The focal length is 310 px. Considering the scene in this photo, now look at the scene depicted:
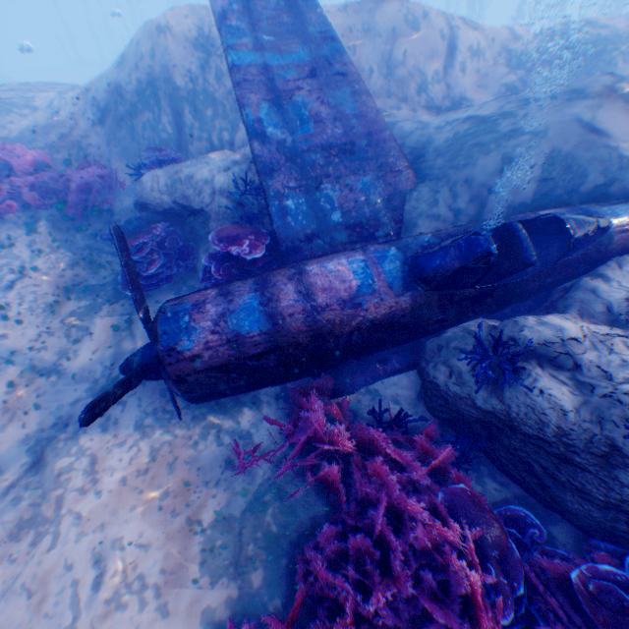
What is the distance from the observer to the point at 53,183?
7.17 meters

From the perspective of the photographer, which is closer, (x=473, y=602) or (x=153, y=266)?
(x=473, y=602)

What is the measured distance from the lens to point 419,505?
295 cm

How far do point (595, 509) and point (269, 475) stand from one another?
3.38 m

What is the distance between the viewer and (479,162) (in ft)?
16.0

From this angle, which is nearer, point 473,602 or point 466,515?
point 473,602

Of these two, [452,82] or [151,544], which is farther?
[452,82]

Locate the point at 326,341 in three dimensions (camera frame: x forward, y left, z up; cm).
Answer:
(360, -14, -31)

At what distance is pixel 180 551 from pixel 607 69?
37.6ft

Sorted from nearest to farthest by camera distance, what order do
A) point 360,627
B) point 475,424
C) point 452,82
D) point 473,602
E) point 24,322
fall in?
1. point 473,602
2. point 360,627
3. point 475,424
4. point 24,322
5. point 452,82

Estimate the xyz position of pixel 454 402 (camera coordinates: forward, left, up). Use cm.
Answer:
(392, -175, -110)

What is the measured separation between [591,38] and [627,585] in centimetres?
1027

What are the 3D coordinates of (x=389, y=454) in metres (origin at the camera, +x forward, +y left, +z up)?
(3.61, -0.86, -1.61)

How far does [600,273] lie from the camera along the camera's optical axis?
409 centimetres

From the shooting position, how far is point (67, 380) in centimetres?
471

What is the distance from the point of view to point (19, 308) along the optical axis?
5.78 meters

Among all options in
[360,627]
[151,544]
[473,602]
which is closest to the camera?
[473,602]

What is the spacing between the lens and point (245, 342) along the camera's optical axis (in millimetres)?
3455

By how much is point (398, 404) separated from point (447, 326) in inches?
49.7

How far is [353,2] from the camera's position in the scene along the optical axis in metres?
7.70

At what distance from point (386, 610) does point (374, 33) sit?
10.3 m

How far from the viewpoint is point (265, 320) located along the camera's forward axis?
3461 millimetres

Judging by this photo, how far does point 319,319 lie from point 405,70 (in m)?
7.25
